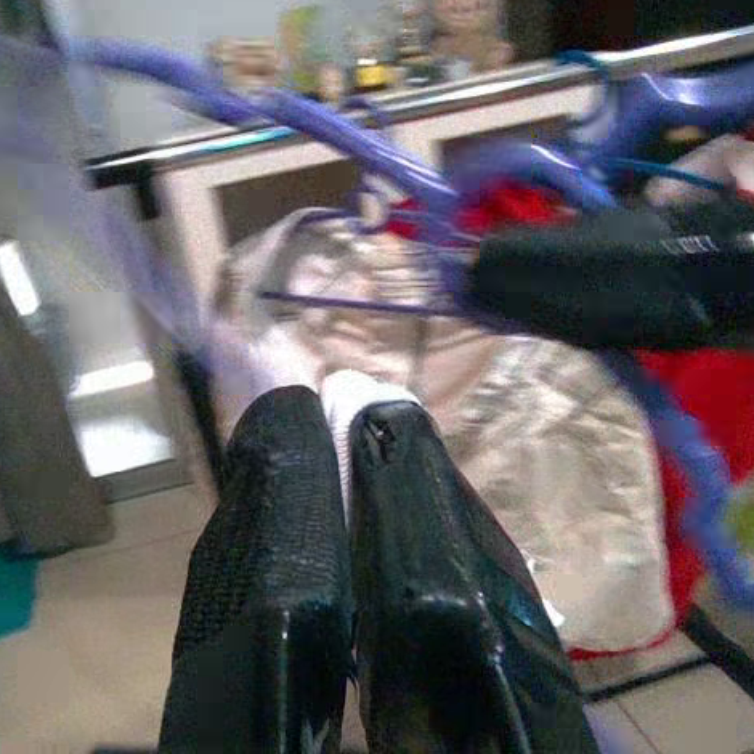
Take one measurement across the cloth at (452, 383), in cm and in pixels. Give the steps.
True size ~ 47.8 cm
Edges: (279, 225), (667, 581)
Apparent size = sqrt((667 - 279)**2 + (581 - 225)**2) = 527 px
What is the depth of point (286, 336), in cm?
62.6
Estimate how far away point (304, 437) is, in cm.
7.6
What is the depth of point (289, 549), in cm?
6.1
